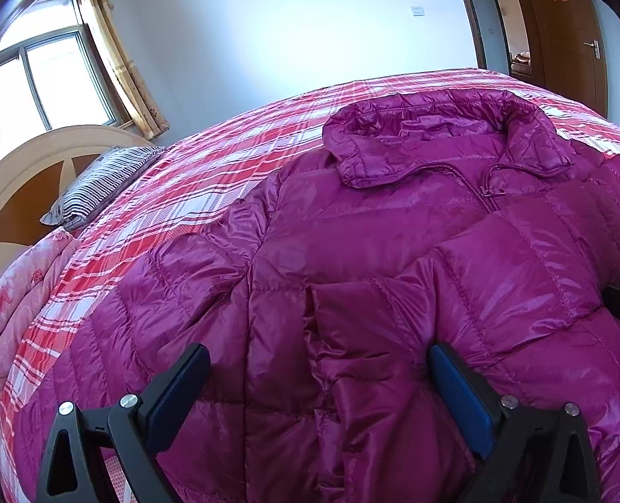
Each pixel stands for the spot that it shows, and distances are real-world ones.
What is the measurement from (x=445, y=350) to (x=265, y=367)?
0.076m

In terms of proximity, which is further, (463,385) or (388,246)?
(388,246)

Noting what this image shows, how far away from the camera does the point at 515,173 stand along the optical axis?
0.155 metres

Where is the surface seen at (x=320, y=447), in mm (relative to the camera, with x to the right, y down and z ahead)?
(3, 73, 79)

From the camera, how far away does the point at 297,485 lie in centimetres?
6.9

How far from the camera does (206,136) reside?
94.0 centimetres

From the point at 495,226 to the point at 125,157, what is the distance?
4.406 ft

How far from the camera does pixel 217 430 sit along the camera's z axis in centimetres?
9.0

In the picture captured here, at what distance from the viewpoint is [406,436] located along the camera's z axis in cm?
6.9

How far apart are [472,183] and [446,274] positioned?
0.315 feet

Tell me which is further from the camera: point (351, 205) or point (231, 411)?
point (351, 205)

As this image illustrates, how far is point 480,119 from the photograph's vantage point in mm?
220

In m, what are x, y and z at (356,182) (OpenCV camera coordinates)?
(0.033, -0.050, 0.184)

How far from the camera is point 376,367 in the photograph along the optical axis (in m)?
0.088

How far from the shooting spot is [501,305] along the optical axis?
0.297 feet

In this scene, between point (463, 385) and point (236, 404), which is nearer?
point (463, 385)

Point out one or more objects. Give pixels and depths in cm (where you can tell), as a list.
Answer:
- round cream headboard (25, 181)
- pink floral quilt (12, 300)
- red plaid bed cover (230, 164): 43.8 cm
- striped pillow (98, 185): 77.5 cm

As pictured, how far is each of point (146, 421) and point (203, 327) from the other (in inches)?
3.24
